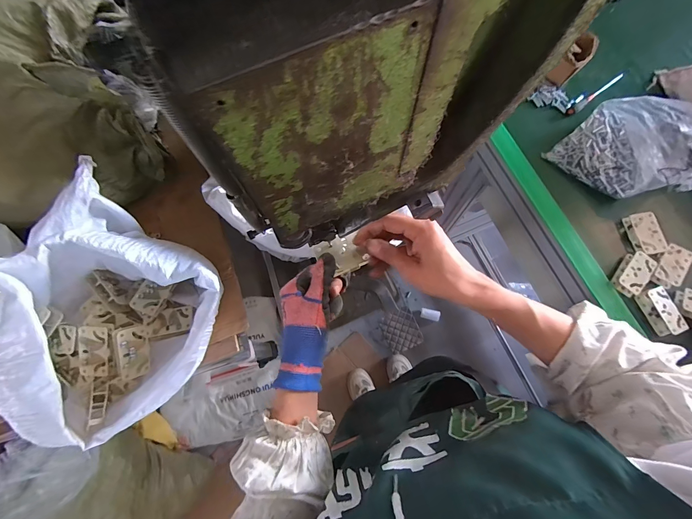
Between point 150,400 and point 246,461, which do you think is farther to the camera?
point 150,400

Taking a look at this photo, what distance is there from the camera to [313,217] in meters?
0.190

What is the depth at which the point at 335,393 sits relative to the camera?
127.5 centimetres

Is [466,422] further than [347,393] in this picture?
No

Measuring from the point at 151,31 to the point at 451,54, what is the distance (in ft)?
0.324

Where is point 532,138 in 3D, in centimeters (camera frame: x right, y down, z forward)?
(39.5, -25.7, 66.8)

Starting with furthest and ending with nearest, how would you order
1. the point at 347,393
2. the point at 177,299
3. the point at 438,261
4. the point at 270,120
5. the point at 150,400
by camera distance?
the point at 347,393
the point at 177,299
the point at 150,400
the point at 438,261
the point at 270,120

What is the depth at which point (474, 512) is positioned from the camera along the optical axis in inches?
7.37

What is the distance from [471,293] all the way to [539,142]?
0.543 m

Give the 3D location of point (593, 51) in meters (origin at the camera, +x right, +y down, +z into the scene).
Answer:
(0.525, -0.442, 0.670)

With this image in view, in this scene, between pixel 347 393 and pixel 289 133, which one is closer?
pixel 289 133

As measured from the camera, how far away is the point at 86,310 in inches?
20.12

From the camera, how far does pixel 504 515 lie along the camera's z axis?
0.587 ft

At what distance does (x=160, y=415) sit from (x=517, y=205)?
1415 mm

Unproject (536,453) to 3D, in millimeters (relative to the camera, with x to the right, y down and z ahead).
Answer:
(135, 138, 224)

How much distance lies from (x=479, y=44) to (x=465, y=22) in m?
0.079

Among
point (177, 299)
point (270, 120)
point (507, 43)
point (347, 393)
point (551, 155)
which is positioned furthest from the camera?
point (347, 393)

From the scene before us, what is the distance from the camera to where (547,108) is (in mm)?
700

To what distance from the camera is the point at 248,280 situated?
4.789ft

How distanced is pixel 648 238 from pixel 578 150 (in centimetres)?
20.8

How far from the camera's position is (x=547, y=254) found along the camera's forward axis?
0.647m

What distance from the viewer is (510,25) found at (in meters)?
0.156

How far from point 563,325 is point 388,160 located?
263mm
